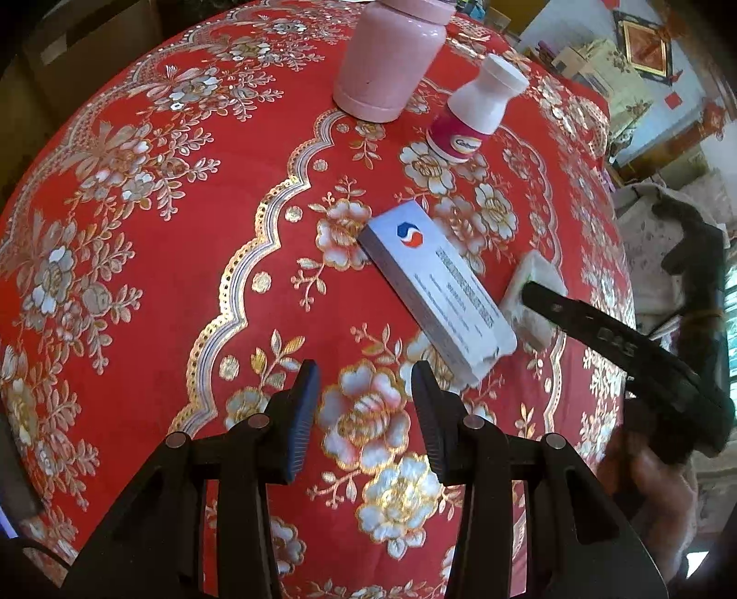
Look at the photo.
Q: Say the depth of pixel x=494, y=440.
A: Approx. 0.070 m.
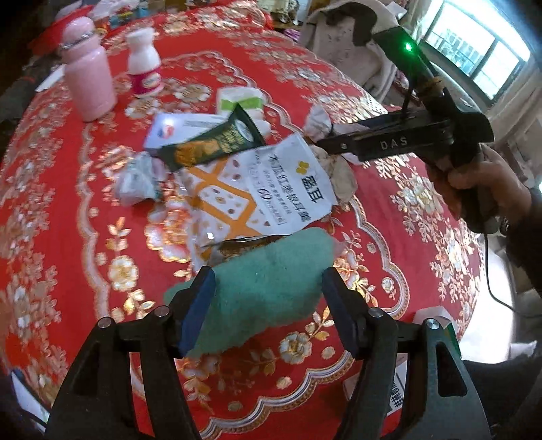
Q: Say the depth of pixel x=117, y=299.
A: Approx. 0.131 m.
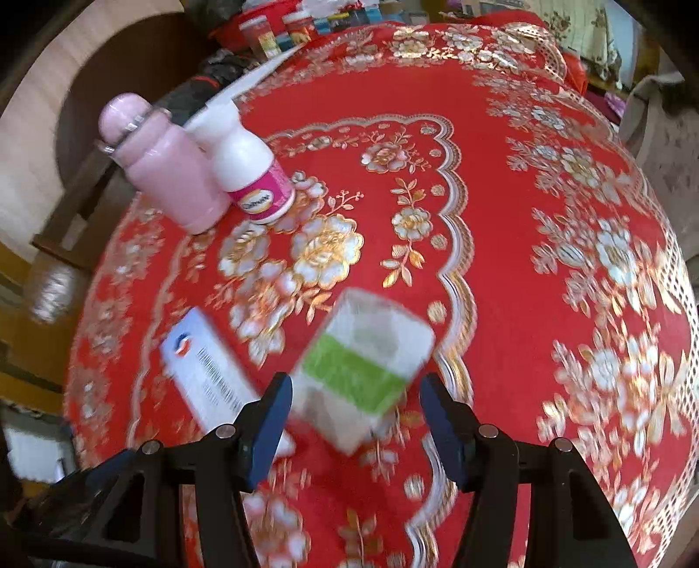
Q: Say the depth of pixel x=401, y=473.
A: Approx. 0.120 m.
